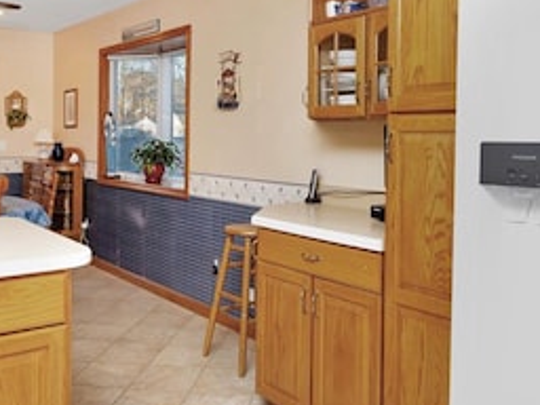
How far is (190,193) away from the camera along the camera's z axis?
4.50 m

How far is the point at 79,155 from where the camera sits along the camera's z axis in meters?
6.15

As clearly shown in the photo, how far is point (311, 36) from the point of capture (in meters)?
3.06

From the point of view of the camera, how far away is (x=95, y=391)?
313 cm

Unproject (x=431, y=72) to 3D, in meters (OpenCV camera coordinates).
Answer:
(0.55, -0.44, 1.98)

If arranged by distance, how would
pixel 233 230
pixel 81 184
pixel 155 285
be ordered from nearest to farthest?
pixel 233 230 < pixel 155 285 < pixel 81 184

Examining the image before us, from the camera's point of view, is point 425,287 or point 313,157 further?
point 313,157

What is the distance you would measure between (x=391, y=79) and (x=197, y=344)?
2286mm

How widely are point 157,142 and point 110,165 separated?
0.90 m

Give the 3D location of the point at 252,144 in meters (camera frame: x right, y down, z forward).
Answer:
(-0.11, -0.39, 3.90)

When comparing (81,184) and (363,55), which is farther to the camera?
(81,184)

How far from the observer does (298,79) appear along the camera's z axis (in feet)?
11.5

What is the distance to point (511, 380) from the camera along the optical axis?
57.5 inches

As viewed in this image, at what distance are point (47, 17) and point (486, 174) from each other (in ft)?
17.9

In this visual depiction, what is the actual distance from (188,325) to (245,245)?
1.06m

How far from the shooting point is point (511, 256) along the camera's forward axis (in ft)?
4.71

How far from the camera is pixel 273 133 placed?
3.72 m

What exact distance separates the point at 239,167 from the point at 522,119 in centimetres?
273

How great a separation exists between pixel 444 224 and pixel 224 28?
8.57ft

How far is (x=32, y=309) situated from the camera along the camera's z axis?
1741mm

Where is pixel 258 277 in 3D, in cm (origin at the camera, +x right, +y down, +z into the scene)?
(-5, 34, 286)

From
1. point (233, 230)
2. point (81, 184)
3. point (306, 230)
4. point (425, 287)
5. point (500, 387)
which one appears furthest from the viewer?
point (81, 184)
